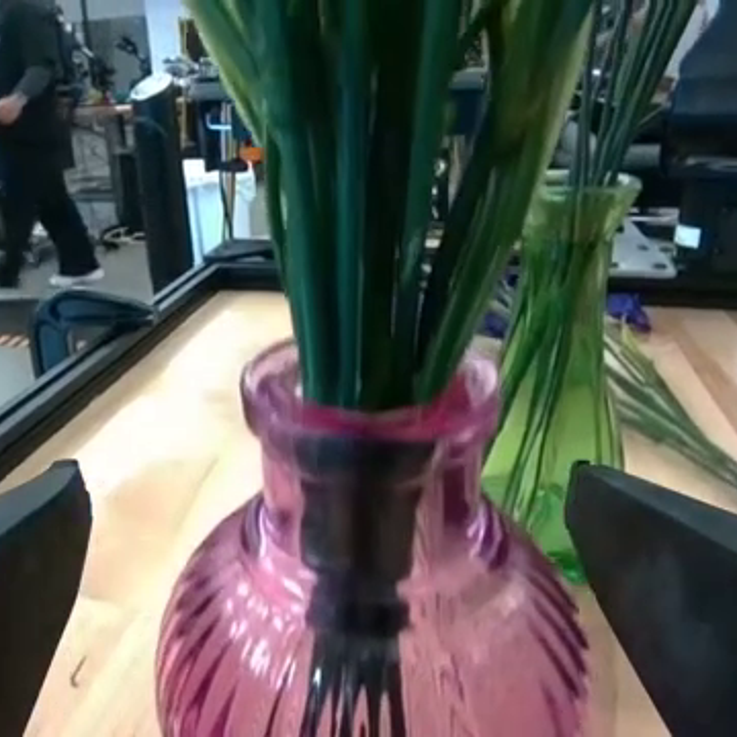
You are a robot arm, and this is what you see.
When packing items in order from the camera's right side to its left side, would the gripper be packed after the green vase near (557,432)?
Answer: yes
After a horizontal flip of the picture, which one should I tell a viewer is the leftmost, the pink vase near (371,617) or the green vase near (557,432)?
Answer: the green vase
